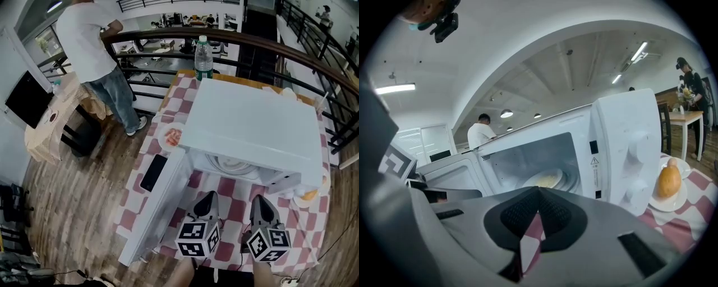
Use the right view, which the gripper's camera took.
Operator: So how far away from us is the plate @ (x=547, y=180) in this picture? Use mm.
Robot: 284 mm
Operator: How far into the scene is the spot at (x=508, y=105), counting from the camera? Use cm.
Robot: 359.0 cm
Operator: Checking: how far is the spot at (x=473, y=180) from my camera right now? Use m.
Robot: 0.219 m
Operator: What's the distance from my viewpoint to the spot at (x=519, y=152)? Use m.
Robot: 0.451 m
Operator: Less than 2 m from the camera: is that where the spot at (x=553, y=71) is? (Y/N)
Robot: N
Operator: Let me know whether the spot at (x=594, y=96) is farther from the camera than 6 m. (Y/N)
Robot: N
